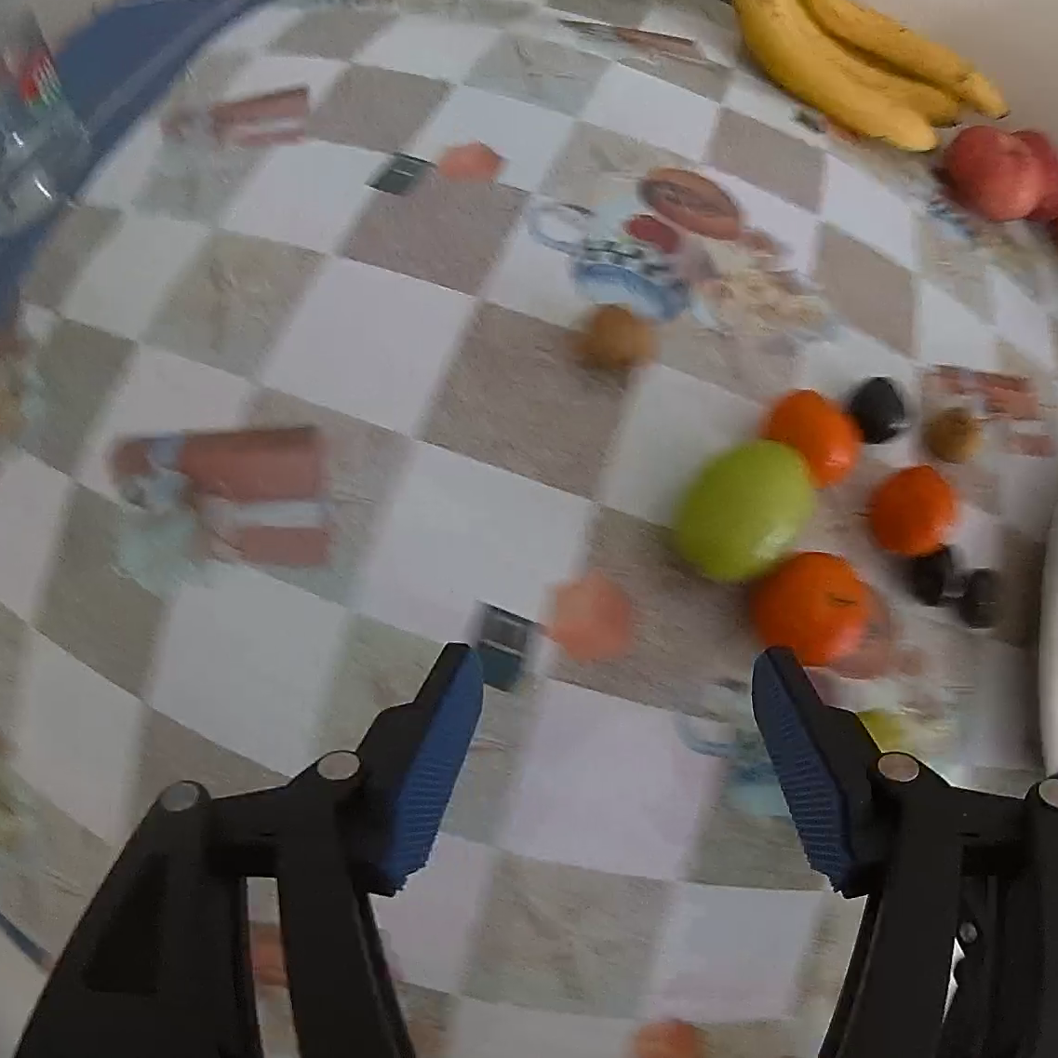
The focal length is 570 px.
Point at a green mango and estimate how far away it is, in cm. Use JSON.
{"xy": [744, 507], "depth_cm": 17.1}
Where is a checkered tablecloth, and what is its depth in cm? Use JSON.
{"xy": [454, 518], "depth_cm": 18.2}
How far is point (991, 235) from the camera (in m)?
0.30
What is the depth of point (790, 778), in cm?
9.0
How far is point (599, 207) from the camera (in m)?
0.23
